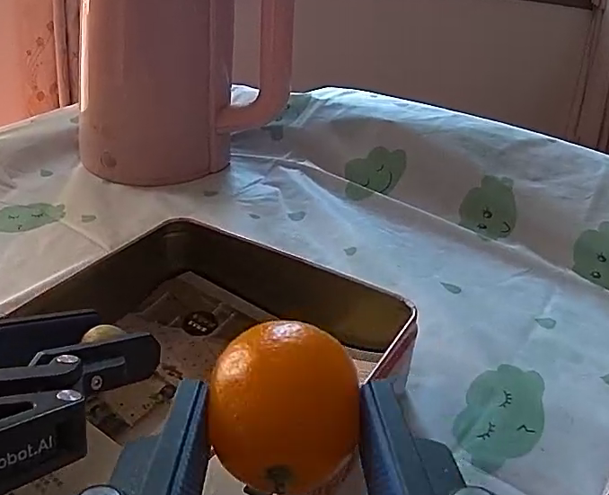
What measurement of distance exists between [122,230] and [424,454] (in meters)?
0.32

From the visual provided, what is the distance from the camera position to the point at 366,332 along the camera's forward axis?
266 millimetres

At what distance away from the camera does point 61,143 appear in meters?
0.48

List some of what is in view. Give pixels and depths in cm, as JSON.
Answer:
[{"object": "pink kettle", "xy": [173, 46], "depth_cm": 39.5}, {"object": "tablecloth", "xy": [543, 263], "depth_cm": 35.7}]

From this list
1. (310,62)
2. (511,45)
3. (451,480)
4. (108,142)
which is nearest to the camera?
(451,480)

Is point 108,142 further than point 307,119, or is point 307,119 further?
point 307,119

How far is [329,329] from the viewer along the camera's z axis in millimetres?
280

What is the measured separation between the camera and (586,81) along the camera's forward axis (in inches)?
79.69

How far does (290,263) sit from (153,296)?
0.09m

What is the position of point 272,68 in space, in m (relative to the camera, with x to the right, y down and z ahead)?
(-0.024, -0.138, 0.411)

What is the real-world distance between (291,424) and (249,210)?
1.017 feet

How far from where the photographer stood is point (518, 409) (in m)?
0.24

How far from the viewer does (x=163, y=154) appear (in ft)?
1.42

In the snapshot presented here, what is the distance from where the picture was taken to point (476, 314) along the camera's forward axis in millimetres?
309

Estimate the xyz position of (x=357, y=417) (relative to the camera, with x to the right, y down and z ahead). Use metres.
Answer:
(0.011, 0.035, 0.111)

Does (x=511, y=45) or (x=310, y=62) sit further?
(x=511, y=45)

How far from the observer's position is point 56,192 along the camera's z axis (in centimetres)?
42.3

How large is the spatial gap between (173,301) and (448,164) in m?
0.23
